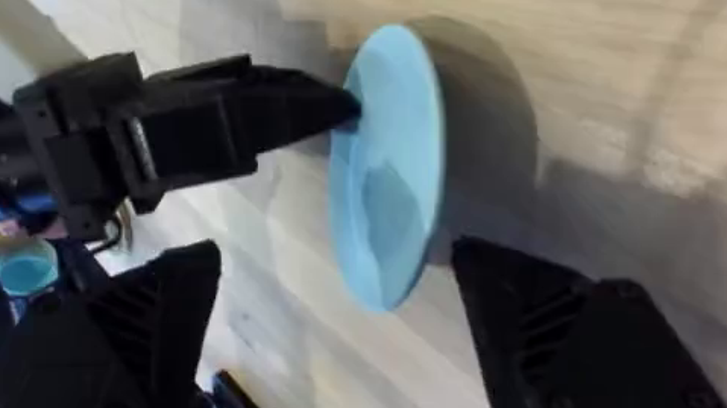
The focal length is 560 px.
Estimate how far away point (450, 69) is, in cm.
22.0
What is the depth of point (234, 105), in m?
0.219
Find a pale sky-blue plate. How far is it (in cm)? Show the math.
Location: (387, 169)
Opposite edges: (387, 26), (387, 310)
Apparent size = 310 - 26 = 284 px
Real size ≈ 11.2 cm
Distance = focal length * real size / apparent size = 560 * 11.2 / 284 = 22.1 cm
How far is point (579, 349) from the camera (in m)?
0.120
